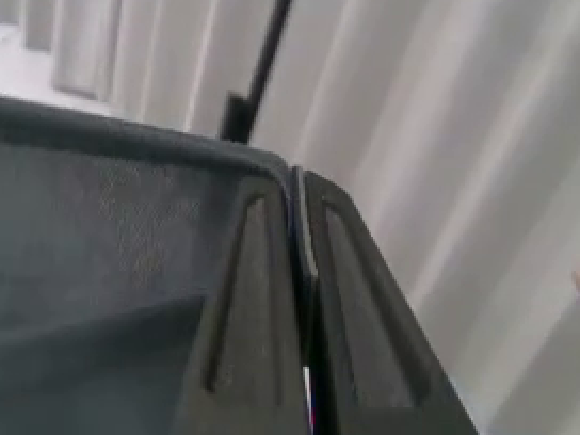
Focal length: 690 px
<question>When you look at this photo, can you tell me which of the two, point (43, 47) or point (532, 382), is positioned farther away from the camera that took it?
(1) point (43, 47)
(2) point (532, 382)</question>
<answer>(1) point (43, 47)</answer>
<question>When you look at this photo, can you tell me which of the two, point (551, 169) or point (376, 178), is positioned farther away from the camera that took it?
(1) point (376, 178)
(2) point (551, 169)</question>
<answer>(1) point (376, 178)</answer>
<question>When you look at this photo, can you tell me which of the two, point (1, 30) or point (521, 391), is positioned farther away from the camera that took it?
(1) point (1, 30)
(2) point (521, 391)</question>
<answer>(1) point (1, 30)</answer>
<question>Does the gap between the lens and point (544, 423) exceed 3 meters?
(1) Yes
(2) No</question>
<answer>(2) No</answer>
